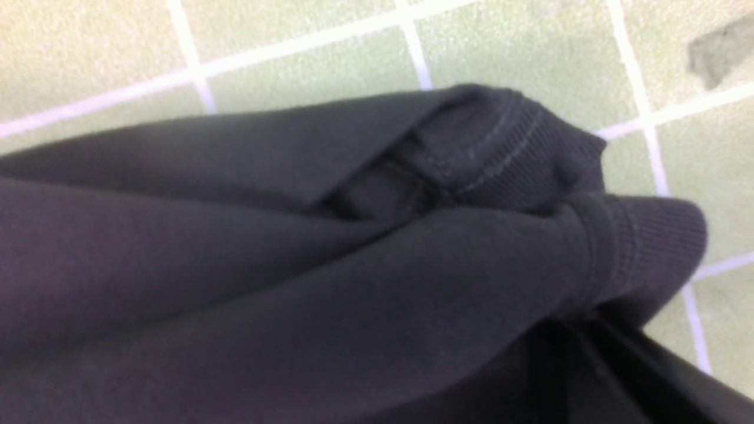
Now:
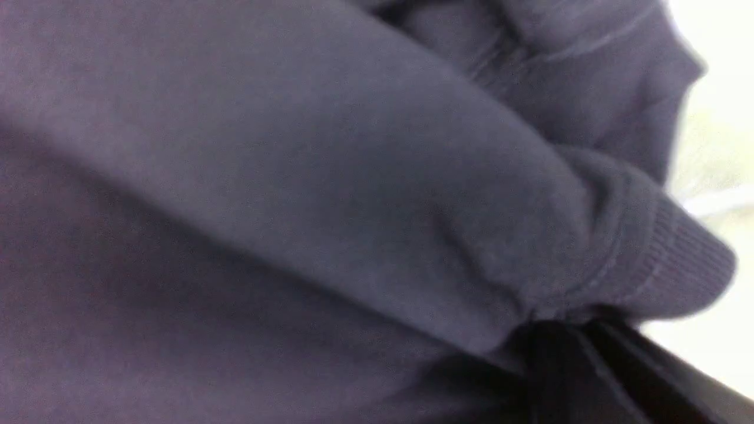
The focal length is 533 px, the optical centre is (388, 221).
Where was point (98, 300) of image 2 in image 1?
out of view
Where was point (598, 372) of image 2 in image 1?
on the gripper
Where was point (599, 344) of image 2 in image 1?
on the gripper
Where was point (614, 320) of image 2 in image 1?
on the gripper
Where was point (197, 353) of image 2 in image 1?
out of view
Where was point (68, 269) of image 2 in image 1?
out of view
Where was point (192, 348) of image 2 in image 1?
out of view
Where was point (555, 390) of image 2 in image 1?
on the gripper
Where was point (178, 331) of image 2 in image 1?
out of view
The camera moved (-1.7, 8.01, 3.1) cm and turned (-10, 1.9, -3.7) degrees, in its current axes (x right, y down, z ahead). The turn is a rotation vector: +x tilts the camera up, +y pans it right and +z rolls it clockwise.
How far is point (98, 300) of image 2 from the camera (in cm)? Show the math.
In image 1: out of view, so can't triangulate
Estimated depth ≈ 11.0 cm
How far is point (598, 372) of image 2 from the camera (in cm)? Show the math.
In image 1: it moves with the camera, so can't triangulate
Estimated depth ≈ 9.1 cm
